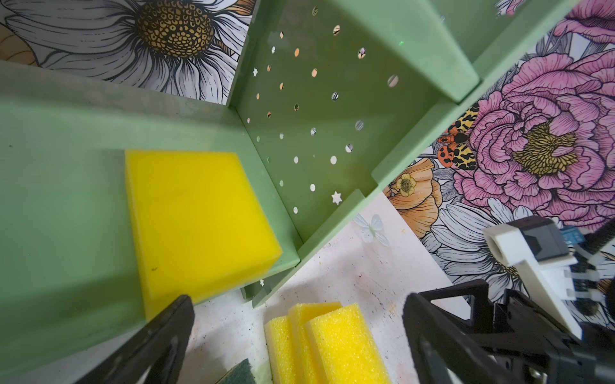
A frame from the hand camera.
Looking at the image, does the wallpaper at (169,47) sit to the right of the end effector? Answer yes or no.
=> No
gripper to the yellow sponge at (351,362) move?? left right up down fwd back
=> 51mm to the right / 149mm down / 53mm forward
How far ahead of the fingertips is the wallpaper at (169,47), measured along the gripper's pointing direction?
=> 340mm
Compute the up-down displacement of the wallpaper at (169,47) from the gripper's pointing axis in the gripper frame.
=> 117mm up
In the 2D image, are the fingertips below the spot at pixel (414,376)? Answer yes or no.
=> No
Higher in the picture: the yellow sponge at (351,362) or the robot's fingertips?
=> The robot's fingertips
